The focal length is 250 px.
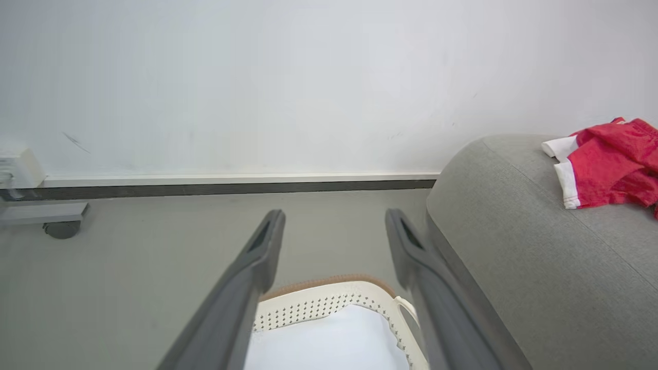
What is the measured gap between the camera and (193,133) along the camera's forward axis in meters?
0.626

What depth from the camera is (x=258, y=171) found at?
740mm

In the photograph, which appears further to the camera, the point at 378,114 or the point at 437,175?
the point at 437,175

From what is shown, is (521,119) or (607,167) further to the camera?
(521,119)

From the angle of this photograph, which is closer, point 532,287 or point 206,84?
point 532,287

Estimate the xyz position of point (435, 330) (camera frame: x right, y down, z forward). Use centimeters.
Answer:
(2.8, 3.5, 6.4)

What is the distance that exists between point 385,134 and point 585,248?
521 millimetres

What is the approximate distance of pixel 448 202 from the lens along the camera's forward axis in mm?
594

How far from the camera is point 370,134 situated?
741mm

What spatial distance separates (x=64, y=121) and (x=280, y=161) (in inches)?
19.76

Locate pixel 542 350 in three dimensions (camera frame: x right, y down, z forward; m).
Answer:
(0.352, 0.256, 0.394)

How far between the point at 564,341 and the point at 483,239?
7.81 inches

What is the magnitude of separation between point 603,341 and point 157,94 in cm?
90.2

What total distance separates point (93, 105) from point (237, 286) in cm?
71.4

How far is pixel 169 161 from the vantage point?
25.91 inches

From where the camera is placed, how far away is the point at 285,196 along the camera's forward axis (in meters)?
0.796

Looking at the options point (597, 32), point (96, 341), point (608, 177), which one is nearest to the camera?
point (608, 177)

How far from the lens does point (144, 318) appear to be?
0.471m

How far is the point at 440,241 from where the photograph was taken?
63.9cm

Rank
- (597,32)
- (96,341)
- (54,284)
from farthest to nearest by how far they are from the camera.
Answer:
(597,32)
(54,284)
(96,341)

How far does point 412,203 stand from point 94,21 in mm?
912

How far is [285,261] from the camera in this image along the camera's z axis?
614 mm

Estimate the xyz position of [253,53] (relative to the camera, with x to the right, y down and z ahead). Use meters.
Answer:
(-0.164, -0.312, 0.542)
